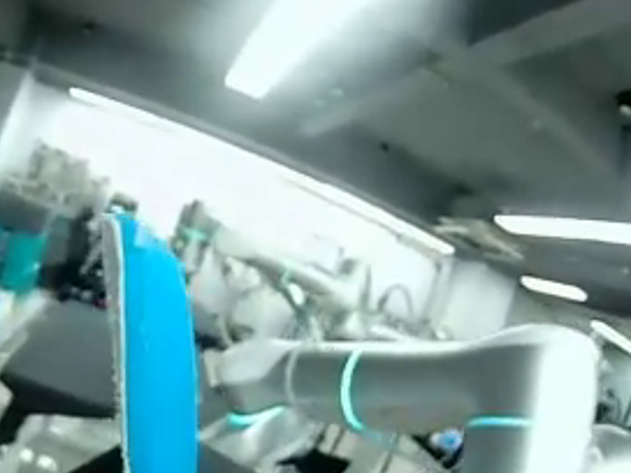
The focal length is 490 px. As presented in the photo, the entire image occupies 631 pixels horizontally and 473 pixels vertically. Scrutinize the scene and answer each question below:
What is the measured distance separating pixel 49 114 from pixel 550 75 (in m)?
4.45

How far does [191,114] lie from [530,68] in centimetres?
323.0

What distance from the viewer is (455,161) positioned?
457.5cm

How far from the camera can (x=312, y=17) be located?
2087mm

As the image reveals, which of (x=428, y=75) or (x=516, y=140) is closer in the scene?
(x=428, y=75)

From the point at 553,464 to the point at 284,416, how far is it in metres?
0.38

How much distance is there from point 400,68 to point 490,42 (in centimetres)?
89.0

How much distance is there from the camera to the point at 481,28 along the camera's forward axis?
2325 mm

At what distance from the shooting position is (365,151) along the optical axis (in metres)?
5.23

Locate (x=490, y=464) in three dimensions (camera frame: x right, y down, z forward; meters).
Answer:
(0.160, 0.181, 0.364)

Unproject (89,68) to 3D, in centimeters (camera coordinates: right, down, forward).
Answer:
(-216.2, -174.8, 435.6)

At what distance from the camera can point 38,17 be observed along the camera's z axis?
411.5 cm

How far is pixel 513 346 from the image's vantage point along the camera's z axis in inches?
15.54

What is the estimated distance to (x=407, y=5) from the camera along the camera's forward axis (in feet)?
8.56

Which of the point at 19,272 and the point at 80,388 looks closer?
the point at 80,388

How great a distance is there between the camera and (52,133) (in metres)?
4.31

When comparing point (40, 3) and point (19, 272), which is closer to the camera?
point (19, 272)
